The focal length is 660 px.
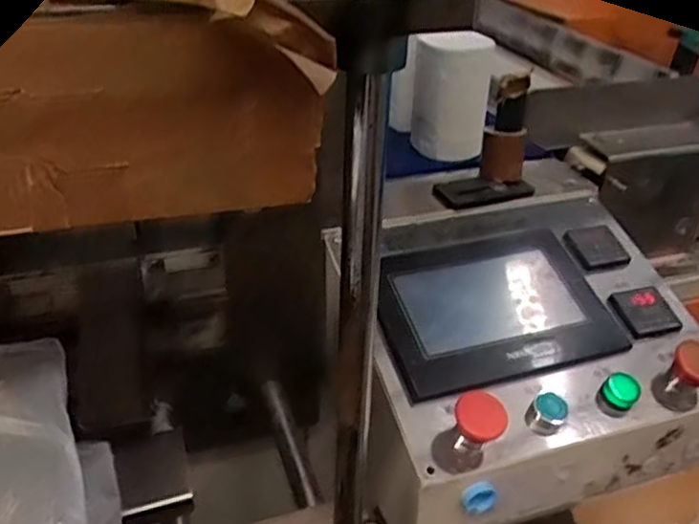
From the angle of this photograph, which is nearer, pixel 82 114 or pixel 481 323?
pixel 82 114

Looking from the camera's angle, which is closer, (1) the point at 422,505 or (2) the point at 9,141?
(2) the point at 9,141

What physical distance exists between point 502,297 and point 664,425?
172mm

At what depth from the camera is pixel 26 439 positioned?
10.66 inches

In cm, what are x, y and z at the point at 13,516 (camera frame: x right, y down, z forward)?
(-12.3, 9.4, 24.2)

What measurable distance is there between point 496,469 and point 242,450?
1.108 feet

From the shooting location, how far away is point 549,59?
1.070 metres

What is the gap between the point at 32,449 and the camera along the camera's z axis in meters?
0.267

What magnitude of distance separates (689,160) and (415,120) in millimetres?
333

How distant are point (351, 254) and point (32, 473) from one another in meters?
0.170

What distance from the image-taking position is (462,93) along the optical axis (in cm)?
72.6

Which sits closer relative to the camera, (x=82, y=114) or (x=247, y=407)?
(x=82, y=114)

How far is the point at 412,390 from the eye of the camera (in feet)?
1.737

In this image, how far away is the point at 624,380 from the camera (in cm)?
54.0

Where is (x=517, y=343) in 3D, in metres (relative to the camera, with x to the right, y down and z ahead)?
(0.142, 0.069, 0.558)

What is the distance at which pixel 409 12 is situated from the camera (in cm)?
24.5

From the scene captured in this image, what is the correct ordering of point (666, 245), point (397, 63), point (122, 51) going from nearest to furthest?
point (122, 51) → point (397, 63) → point (666, 245)

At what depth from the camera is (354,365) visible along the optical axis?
14.50 inches

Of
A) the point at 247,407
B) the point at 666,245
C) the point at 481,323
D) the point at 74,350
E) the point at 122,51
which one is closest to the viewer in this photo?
the point at 122,51

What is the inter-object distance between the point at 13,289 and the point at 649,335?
1.820 ft

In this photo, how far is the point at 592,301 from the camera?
0.610 metres

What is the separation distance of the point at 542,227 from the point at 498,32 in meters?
0.765

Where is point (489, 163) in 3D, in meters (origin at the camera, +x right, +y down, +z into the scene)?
(0.158, -0.112, 0.745)
